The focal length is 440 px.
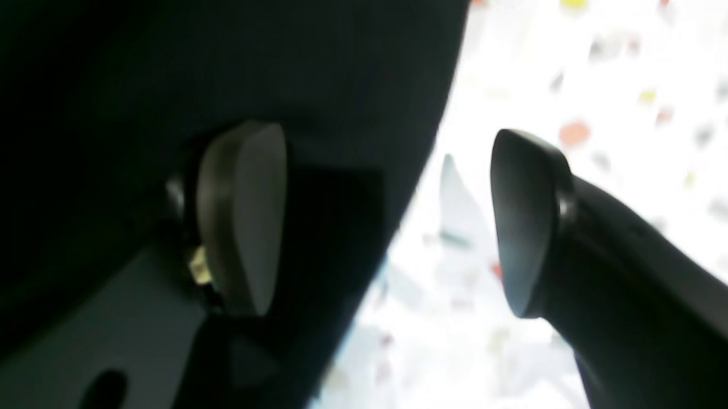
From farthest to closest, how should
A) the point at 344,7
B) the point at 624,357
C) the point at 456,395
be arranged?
the point at 456,395, the point at 344,7, the point at 624,357

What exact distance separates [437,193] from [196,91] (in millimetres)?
89

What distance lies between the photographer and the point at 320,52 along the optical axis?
14.2 centimetres

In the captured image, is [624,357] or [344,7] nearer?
[624,357]

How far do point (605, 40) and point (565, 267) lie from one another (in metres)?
0.110

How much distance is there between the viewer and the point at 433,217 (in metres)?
0.160

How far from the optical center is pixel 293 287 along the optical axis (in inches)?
5.97

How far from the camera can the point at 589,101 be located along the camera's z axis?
153 millimetres

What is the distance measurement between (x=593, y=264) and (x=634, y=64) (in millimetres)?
114

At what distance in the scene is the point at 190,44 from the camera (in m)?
0.144

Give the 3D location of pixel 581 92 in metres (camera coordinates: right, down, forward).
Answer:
(0.078, -0.040, 0.153)

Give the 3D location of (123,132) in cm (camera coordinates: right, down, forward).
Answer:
(-8.0, -2.4, 14.8)

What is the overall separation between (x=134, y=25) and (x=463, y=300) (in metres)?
0.148

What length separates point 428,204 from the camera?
0.158m

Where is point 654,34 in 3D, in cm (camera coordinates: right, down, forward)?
(10.4, -6.1, 14.9)

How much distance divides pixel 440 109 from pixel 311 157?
47 mm

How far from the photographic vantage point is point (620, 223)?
7.3cm

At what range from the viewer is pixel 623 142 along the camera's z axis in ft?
0.502

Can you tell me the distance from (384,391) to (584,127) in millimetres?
123

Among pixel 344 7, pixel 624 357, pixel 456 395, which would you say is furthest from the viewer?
pixel 456 395

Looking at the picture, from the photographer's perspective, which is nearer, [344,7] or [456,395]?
[344,7]

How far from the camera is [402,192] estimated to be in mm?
150

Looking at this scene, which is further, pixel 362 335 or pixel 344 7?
pixel 362 335
